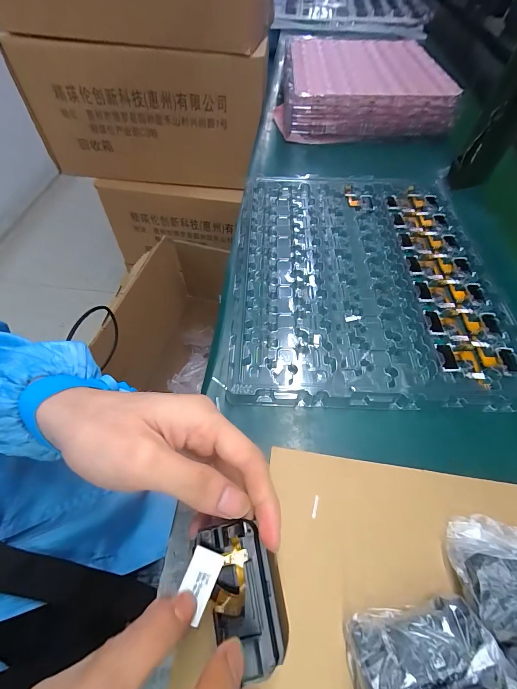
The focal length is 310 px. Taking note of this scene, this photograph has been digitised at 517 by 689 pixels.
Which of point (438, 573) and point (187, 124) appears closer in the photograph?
point (438, 573)

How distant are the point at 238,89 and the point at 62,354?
0.700 meters

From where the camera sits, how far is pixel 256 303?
359 mm

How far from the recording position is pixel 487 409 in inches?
11.29

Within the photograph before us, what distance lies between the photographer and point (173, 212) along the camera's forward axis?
2.737ft

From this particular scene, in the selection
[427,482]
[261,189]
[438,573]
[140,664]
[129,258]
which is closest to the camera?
[140,664]

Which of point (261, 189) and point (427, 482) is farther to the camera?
point (261, 189)

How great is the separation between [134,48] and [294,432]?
2.625ft

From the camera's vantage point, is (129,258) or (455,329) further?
(129,258)

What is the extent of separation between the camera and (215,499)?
169mm

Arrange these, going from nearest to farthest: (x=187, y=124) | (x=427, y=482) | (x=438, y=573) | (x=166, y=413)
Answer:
(x=166, y=413) < (x=438, y=573) < (x=427, y=482) < (x=187, y=124)

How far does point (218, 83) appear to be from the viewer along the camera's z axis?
64.4 cm

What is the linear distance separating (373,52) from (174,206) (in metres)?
0.593

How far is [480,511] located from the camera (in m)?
0.232

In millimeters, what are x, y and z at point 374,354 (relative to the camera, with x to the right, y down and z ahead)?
(119, 10, 320)

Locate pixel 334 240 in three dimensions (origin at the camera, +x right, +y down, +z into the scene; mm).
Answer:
(101, -137, 416)

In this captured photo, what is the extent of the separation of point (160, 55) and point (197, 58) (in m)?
0.080

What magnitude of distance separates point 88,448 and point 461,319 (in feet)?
1.204

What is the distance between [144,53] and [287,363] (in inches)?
28.34

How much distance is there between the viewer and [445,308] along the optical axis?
0.352 meters

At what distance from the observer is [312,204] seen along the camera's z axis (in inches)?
18.19

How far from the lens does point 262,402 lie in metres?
0.289

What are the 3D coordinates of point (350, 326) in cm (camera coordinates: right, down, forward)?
(10.0, -2.0, 34.0)
